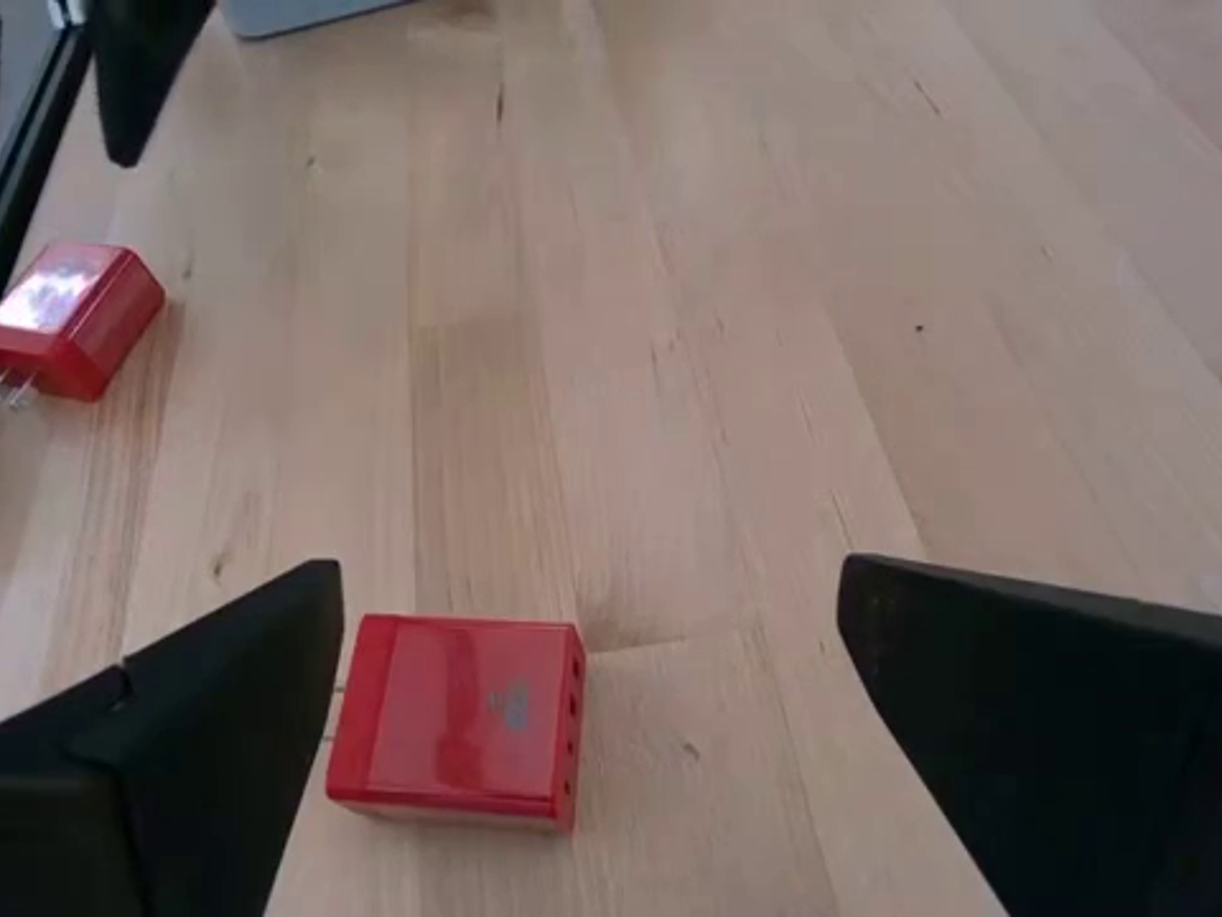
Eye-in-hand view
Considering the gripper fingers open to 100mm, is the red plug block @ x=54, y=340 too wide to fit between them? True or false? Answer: False
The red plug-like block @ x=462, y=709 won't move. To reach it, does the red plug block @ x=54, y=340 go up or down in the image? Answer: Down
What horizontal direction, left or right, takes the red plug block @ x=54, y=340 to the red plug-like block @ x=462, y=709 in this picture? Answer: Right
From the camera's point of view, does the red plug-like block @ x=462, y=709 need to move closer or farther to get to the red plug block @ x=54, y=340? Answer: Farther
